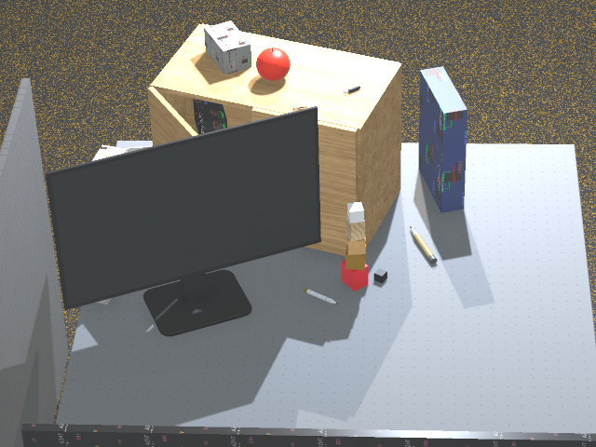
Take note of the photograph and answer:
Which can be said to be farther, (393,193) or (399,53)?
(399,53)

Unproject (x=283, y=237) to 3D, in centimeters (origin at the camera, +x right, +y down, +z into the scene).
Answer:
(-3.3, 3.1, 424.0)

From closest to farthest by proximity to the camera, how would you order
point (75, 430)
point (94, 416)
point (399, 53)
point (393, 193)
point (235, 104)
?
point (75, 430)
point (94, 416)
point (235, 104)
point (393, 193)
point (399, 53)

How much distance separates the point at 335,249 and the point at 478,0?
2519 mm

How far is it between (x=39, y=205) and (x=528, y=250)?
1300mm

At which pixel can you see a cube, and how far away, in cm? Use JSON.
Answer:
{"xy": [355, 212], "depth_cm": 416.1}

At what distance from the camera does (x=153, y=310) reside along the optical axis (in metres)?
4.240

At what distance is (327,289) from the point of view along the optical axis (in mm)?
4298

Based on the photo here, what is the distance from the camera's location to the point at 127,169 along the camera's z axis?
3.963m

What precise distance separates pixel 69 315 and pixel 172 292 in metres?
1.176

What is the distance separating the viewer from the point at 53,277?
16.513ft

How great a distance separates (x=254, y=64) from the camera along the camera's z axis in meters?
4.370

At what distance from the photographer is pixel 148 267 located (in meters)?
4.145

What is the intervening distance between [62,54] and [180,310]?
8.004 ft

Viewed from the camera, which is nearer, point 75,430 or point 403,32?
point 75,430

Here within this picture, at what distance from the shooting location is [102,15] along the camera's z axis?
21.892 ft

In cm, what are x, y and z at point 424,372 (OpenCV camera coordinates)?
(27.6, 32.7, 406.8)

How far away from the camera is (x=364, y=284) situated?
4296 mm
